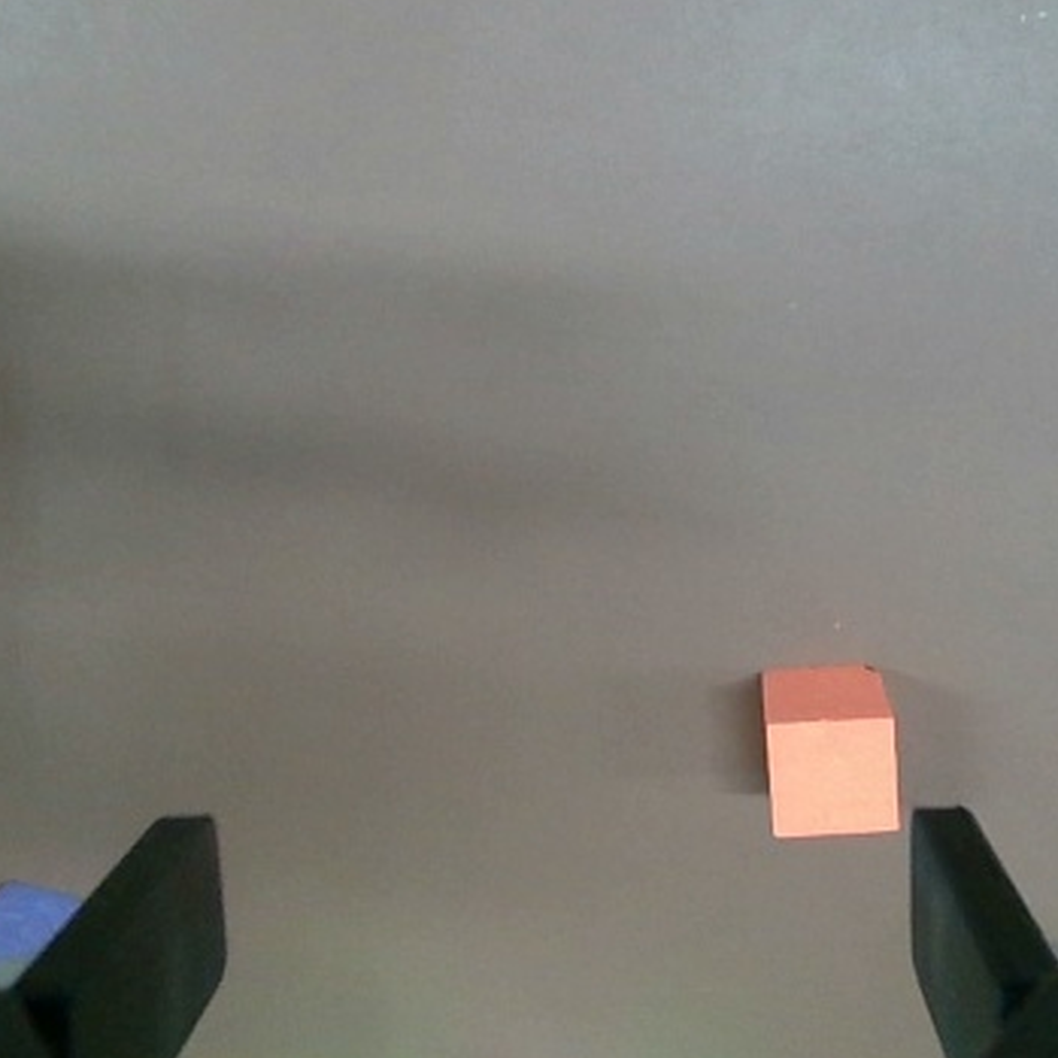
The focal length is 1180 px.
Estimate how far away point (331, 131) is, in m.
0.555
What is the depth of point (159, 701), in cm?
62.3
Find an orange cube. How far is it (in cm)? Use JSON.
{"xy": [832, 719], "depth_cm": 55.1}
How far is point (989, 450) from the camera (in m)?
0.573
